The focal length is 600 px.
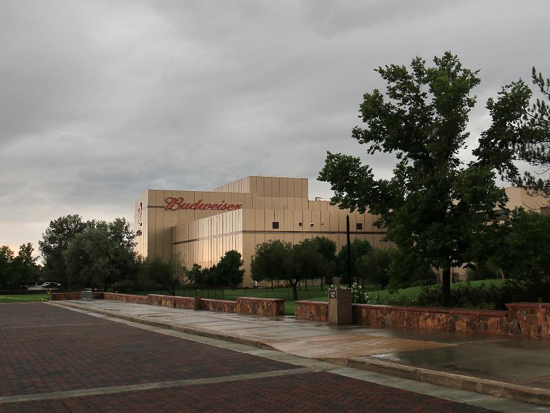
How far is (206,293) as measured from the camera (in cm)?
5873

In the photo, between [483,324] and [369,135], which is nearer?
[483,324]

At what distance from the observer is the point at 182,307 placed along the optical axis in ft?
114

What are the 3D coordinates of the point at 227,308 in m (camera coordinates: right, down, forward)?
(-2.36, 5.11, 29.81)

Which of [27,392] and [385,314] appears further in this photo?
[385,314]

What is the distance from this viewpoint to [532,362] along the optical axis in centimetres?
1055

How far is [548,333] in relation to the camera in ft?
45.6

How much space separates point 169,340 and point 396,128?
35.4 feet

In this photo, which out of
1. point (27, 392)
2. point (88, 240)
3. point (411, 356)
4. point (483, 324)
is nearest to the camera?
point (27, 392)

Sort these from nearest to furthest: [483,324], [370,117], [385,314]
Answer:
[483,324] < [385,314] < [370,117]

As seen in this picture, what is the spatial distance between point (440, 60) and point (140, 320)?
620 inches

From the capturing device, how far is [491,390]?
879 centimetres

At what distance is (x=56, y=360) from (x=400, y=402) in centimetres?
863

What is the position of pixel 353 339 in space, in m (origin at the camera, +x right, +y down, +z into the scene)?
(2.03, 3.43, 15.53)

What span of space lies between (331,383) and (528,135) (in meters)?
14.7

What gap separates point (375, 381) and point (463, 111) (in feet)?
44.2

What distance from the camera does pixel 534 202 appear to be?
219ft

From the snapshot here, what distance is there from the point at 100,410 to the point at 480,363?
6.56 m

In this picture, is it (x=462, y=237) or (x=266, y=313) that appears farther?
(x=266, y=313)

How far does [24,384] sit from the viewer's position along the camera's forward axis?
34.7 feet

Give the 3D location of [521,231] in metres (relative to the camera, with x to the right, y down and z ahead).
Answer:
(7.66, 0.78, 18.96)

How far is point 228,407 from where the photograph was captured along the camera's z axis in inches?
332

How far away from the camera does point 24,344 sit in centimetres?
1734
